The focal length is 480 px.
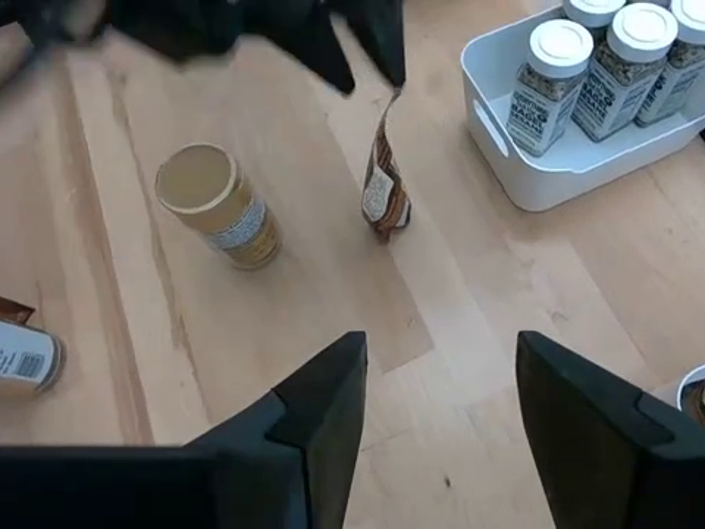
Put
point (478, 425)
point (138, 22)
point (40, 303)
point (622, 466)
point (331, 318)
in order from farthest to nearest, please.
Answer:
point (40, 303), point (331, 318), point (478, 425), point (138, 22), point (622, 466)

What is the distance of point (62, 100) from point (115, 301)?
9.98 inches

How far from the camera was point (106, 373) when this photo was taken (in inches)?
16.46

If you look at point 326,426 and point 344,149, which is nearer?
point 326,426

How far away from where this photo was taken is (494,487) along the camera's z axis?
0.334m

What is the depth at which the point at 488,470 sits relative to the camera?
1.111 feet

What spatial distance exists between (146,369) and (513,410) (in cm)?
30.1

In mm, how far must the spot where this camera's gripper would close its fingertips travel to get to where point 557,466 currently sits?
36

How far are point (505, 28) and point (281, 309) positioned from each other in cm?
29.7

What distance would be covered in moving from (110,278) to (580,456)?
45.7 centimetres

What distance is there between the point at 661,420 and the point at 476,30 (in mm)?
507

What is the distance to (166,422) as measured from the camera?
394 millimetres

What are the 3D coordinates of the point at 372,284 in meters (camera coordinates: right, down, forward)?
(0.018, 0.017, 0.405)

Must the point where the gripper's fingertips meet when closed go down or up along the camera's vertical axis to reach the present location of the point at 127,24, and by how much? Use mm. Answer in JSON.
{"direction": "up", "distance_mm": 113}

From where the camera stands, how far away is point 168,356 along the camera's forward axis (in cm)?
41.4

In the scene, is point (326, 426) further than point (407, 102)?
No

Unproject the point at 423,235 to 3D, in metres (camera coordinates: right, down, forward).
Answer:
(0.063, -0.025, 0.413)

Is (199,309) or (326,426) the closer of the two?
(326,426)

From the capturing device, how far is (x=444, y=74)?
1.544ft

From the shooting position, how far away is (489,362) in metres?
0.365

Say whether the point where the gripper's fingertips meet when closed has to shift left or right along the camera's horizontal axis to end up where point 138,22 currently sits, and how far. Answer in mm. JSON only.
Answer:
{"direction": "left", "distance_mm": 102}

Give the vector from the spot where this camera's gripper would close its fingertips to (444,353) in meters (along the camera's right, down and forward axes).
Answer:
(0.053, 0.052, 0.267)

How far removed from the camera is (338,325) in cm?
39.8

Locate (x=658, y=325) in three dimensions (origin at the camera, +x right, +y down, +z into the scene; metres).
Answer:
(0.241, 0.048, 0.351)

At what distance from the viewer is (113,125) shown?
0.516m

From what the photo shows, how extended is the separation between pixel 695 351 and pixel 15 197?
24.92 inches

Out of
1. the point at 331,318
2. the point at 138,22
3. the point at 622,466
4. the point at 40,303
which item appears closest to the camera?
the point at 622,466
